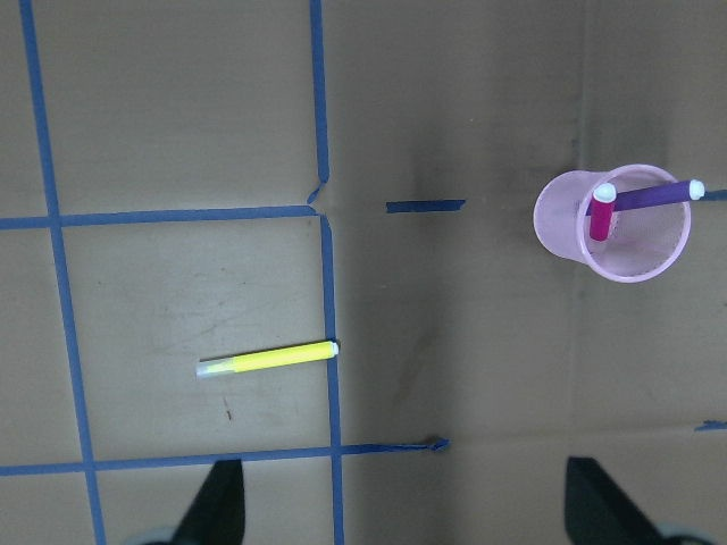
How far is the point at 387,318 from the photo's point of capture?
1.651 feet

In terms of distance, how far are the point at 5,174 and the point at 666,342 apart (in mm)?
640

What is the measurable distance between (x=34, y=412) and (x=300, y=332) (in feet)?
0.867

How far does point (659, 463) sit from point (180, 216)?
545 millimetres

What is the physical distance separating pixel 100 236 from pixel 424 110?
312 millimetres

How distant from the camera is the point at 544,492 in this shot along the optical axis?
1.801 feet

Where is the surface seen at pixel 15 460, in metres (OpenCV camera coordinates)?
(-0.341, 0.182, 0.505)

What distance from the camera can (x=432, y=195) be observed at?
0.485 m

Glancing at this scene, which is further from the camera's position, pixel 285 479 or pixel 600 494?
pixel 285 479

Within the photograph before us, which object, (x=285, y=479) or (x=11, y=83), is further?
(x=285, y=479)

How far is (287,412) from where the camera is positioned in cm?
51.4

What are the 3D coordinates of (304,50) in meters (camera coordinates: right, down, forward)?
(-0.055, -0.192, 0.455)

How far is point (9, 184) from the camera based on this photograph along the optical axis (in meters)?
0.459

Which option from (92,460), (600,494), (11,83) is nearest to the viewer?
(600,494)

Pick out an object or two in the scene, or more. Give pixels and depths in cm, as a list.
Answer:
- pink cup [619, 233]: 48.7 cm

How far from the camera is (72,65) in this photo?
0.445 m

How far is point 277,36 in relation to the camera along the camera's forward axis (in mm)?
451

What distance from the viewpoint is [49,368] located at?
1.611 ft
